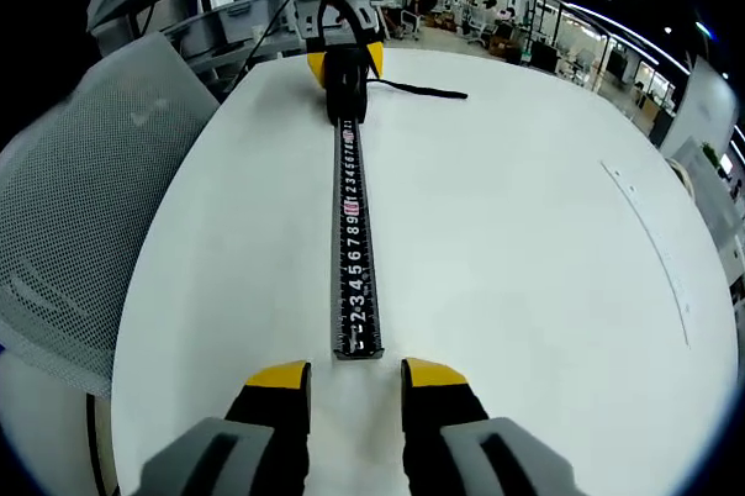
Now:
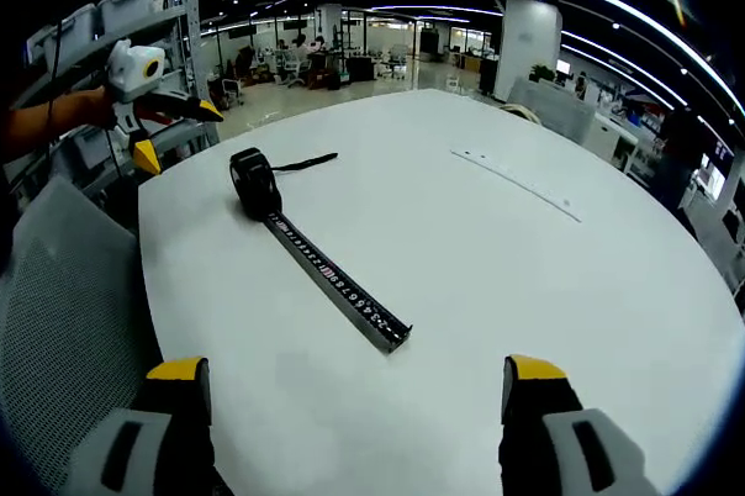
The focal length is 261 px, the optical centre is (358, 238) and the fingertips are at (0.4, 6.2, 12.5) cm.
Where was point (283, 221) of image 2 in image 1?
[353, 132]
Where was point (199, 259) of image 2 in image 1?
[248, 140]
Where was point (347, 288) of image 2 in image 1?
[357, 239]
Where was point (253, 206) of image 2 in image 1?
[331, 105]
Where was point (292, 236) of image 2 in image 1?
[350, 150]
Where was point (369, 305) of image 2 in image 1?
[363, 279]
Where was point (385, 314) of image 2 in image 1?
[371, 304]
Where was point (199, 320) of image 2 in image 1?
[203, 197]
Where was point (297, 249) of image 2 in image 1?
[341, 167]
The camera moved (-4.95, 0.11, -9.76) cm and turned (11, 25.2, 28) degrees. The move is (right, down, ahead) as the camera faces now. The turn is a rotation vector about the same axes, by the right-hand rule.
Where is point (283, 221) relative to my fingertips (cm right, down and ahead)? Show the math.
Match in image 1: (353, 132)
Lens distortion: small
Without the rotation = (353, 132) rotated by (-11, -25.2, -28) degrees = (193, 220)
Shift in x = 193 - 283 = -90 px
Pixels from centre = 193 - 358 = -165 px
Depth = (focal length * move right - pixels from centre * move ahead) / shift = (261 * (-4.95) - (-165) * (-9.76)) / (-90) = (-1291.95 - 1610.4) / (-90) = -2902.35 / (-90) = 32.2 cm
Right of the camera ≈ -9.6 cm
Down from the camera ≈ -2.2 cm
From the fingertips = (right, down, depth) - fingertips = (-9.6, -2.2, 32.2) - (0.4, 6.2, 12.5) = (-10.0, -8.4, 19.7) cm
If I closed now, would that point be between the fingertips? no
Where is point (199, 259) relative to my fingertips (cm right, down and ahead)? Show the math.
Match in image 1: (248, 140)
Lens distortion: large, but it mostly cancels out here
Without the rotation = (248, 140) rotated by (-11, -25.2, -28) degrees = (42, 284)
Shift in x = 42 - 199 = -157 px
Pixels from centre = 42 - 358 = -316 px
Depth = (focal length * move right - pixels from centre * move ahead) / shift = (261 * (-4.95) - (-316) * (-9.76)) / (-157) = (-1291.95 - 3084.16) / (-157) = -4376.11 / (-157) = 27.9 cm
Right of the camera ≈ -19.8 cm
Down from the camera ≈ 2.6 cm
From the fingertips = (right, down, depth) - fingertips = (-19.8, 2.6, 27.9) - (0.4, 6.2, 12.5) = (-20.2, -3.6, 15.4) cm
If I closed now, would that point be between the fingertips? no
